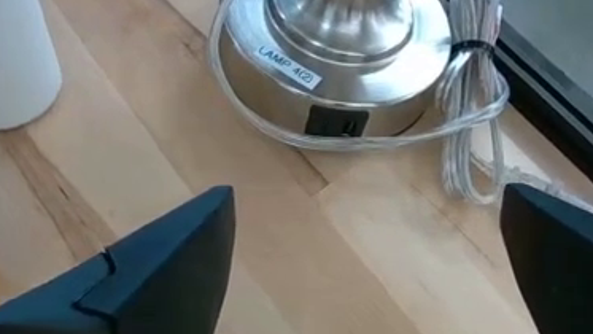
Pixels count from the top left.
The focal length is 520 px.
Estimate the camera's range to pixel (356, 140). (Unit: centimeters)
Roughly 25.1 centimeters

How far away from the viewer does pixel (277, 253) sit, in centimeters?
Roughly 23.4 centimeters

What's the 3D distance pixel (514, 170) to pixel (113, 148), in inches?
Roughly 7.7 inches

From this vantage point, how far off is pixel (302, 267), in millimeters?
Roughly 232 millimeters

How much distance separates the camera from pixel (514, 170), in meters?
Roughly 0.256 meters

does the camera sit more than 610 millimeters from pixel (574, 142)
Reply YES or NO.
NO

